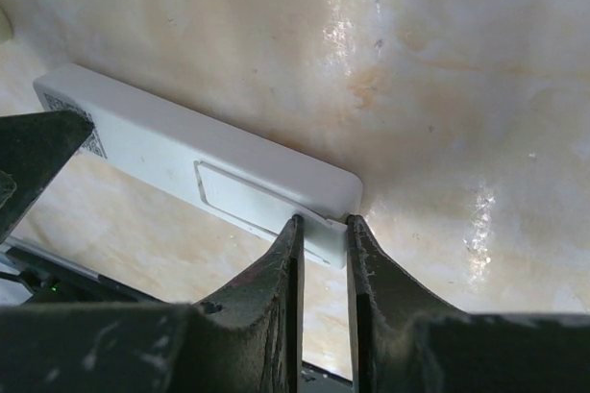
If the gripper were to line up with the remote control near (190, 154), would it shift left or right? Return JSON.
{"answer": "left"}

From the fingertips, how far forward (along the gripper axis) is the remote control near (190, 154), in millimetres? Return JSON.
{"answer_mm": 21}

